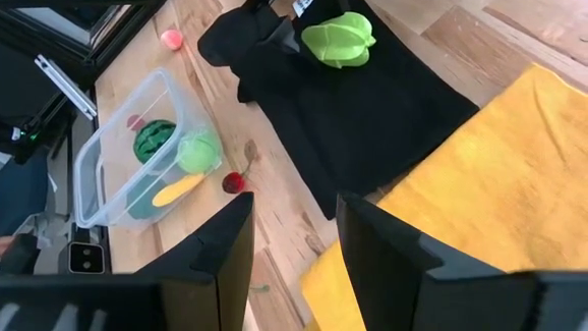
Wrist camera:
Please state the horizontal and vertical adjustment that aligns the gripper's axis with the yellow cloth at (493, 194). Shift 13.5 centimetres to the right and 4.7 centimetres down.
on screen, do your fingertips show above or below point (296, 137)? In the image, the fingertips are below point (296, 137).
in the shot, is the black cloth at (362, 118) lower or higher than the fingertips The black cloth at (362, 118) is higher in the shot.
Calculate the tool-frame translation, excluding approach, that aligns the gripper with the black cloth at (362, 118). The in-plane displacement from the gripper axis to the black cloth at (362, 118) amounts to 7.0 centimetres to the right and 2.1 centimetres down.
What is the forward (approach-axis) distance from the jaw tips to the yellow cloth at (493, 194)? It's 9.3 centimetres.
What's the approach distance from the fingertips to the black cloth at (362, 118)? 18.0 centimetres from the fingertips.
